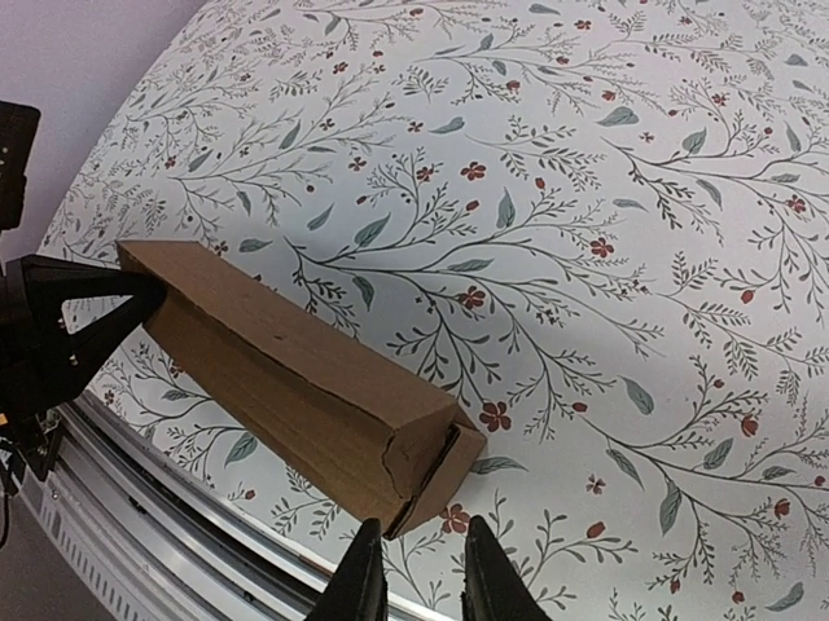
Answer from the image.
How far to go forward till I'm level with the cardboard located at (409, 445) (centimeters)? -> 3.7
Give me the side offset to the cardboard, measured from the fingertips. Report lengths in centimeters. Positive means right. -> -0.3
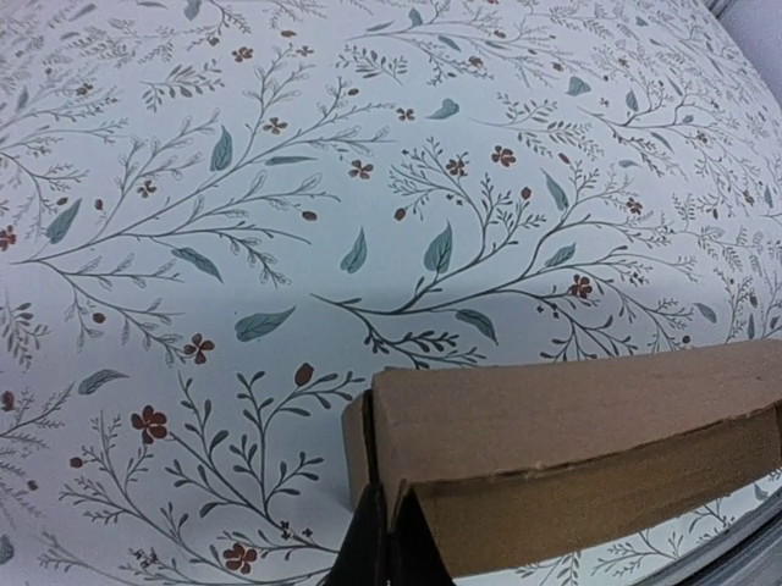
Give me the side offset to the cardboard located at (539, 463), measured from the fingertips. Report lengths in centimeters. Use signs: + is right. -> 2.9
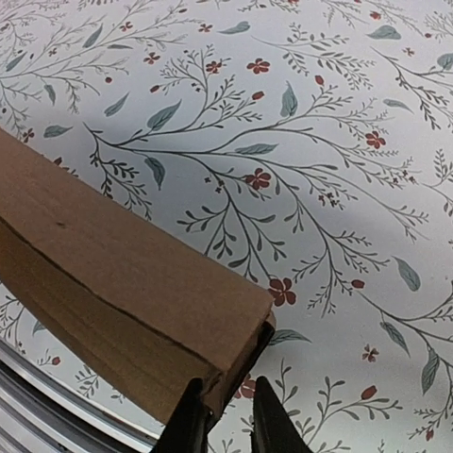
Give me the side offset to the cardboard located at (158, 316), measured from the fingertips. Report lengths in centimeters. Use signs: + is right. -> -1.5
